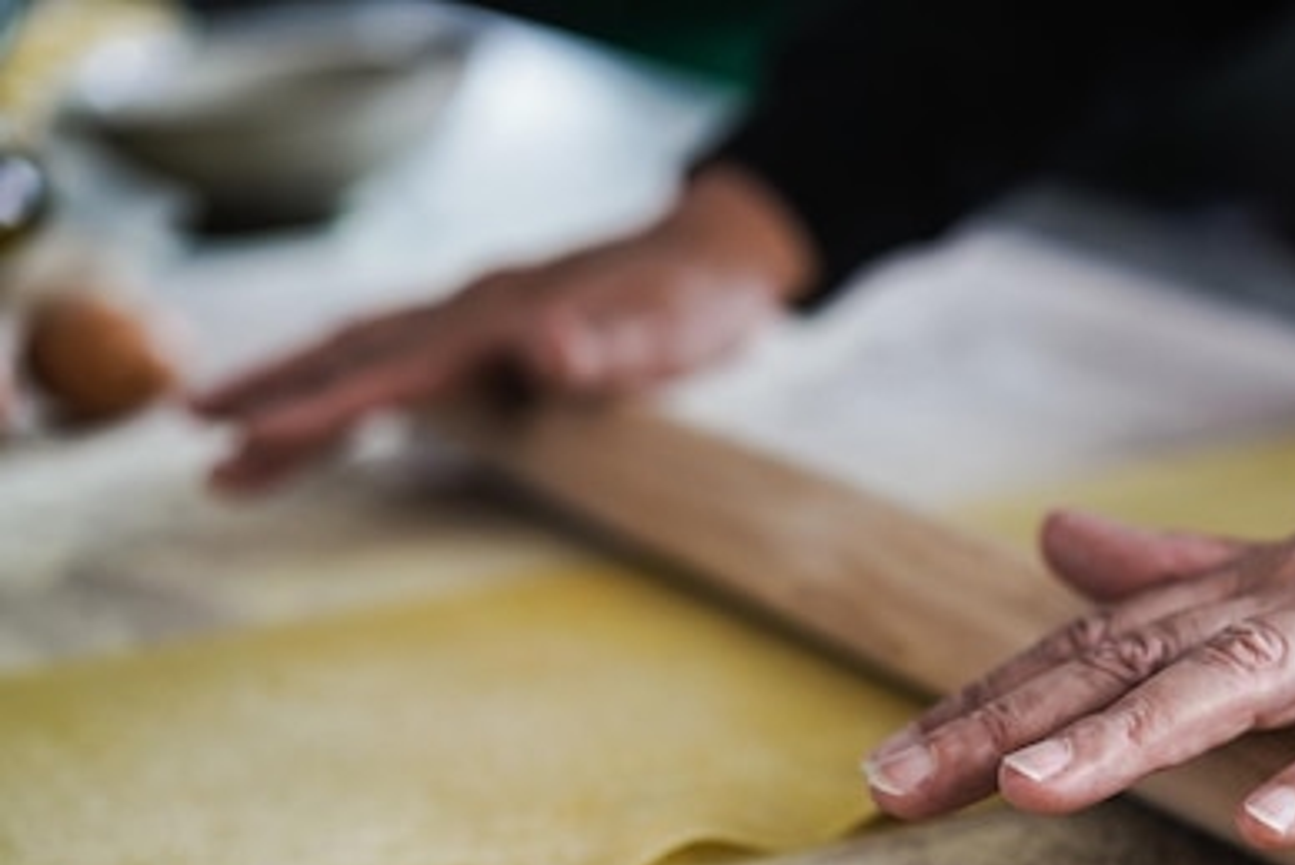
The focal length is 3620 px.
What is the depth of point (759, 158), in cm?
110.7
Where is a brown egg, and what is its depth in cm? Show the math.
Pixel: (95, 355)
Endpoints: (28, 318), (165, 392)
Size in the image = √((165 - 28)² + (392 - 318)²) = 156 px
Physical size ≈ 4.9 cm
Depth = focal length · physical size / size in the image = 3620 · 4.9 / 156 = 113.7 cm
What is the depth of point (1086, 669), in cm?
77.0
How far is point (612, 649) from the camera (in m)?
0.950
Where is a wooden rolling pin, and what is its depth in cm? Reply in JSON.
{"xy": [992, 606], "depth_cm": 86.9}
